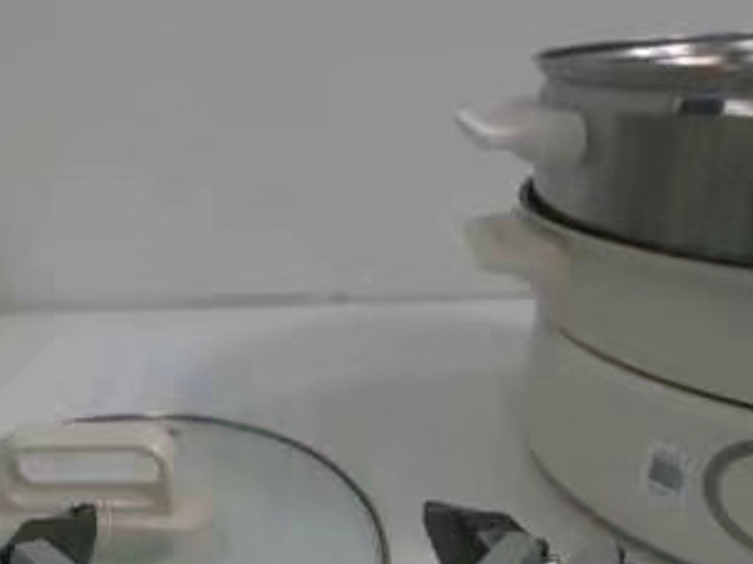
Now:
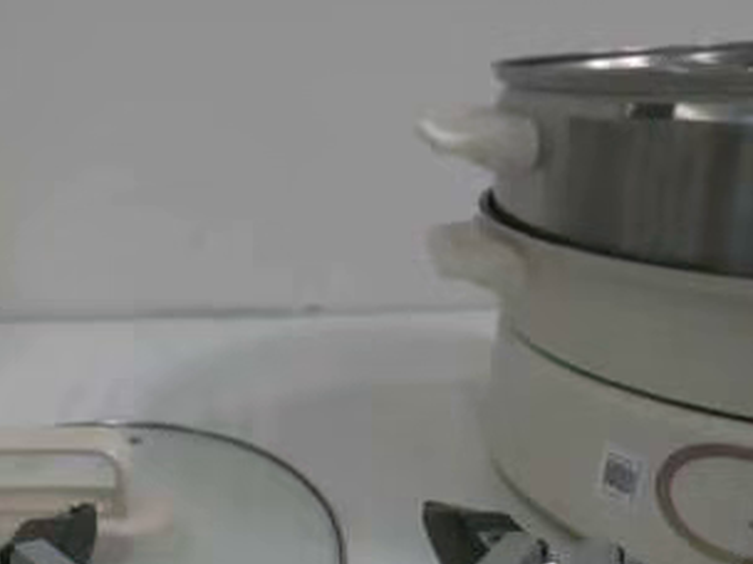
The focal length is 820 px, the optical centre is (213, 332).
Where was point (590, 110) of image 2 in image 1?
[637, 104]
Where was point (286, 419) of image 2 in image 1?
[317, 411]
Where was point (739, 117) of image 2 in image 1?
out of view
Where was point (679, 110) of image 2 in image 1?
[729, 105]
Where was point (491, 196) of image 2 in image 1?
[531, 189]
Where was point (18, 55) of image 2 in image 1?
[44, 46]
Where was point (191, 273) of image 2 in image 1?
[218, 264]
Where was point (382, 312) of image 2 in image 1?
[409, 303]
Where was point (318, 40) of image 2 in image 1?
[346, 30]
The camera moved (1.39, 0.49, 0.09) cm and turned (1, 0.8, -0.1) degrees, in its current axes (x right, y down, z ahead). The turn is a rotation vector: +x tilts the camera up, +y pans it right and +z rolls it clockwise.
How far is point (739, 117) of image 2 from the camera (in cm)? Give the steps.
Same point in image 1: out of view, so can't triangulate
Depth ≈ 28.2 cm
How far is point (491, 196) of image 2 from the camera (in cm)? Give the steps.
Same point in image 1: (531, 189)
Lens distortion: small
Without the rotation = (531, 189) rotated by (-1, -0.8, 0.1) degrees = (517, 205)
Disparity in x = 517 - 491 = 26 px
Pixels from centre = 517 - 213 = 304 px
Depth = (focal length × move right - pixels from centre × move ahead) / disparity = (820 × 1.39 - 304 × 0.09) / 26 = (1139.8 - 27.36) / 26 = 1112.44 / 26 = 42.8 cm
